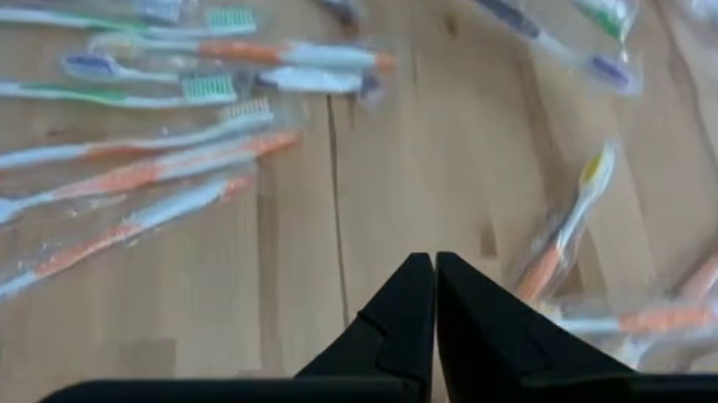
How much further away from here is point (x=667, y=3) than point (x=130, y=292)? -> Roughly 4.4 centimeters farther from the camera.
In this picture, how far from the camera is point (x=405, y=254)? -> Roughly 27.3 centimeters.
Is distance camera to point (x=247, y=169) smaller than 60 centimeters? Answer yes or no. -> Yes.
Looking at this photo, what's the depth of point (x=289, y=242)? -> Estimated at 27.7 centimeters.
